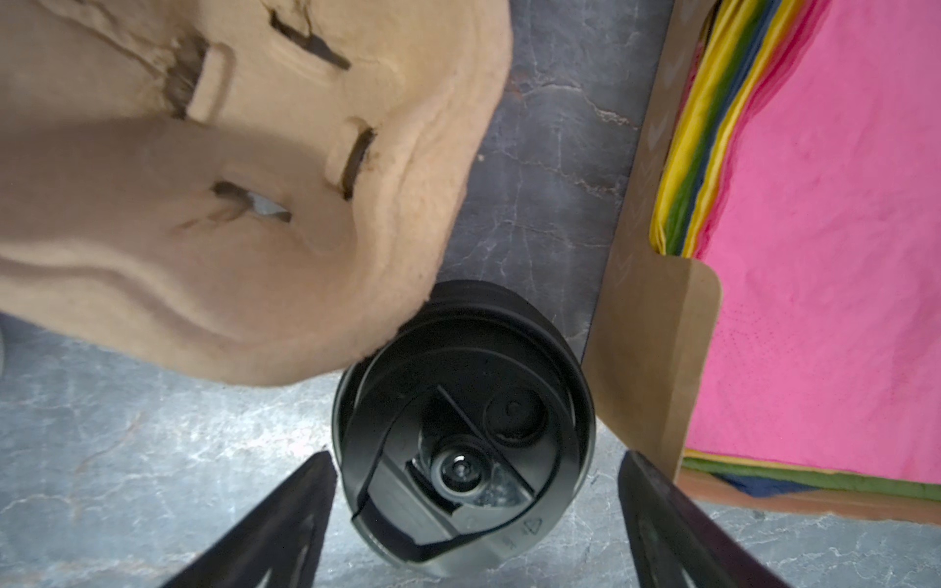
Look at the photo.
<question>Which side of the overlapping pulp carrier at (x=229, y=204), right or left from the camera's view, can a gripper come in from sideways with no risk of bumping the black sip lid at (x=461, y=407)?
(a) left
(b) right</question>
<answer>(a)</answer>
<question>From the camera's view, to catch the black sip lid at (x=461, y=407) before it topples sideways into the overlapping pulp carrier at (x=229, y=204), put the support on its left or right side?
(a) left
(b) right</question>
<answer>(a)</answer>
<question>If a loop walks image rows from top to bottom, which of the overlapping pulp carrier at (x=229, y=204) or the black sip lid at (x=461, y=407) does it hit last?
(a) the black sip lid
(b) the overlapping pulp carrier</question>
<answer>(a)</answer>
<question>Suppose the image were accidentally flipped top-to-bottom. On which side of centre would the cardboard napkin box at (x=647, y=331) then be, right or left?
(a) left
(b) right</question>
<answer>(b)</answer>
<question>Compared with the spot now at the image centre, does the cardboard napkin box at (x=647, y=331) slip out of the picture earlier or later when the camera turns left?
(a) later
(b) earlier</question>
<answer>(b)</answer>
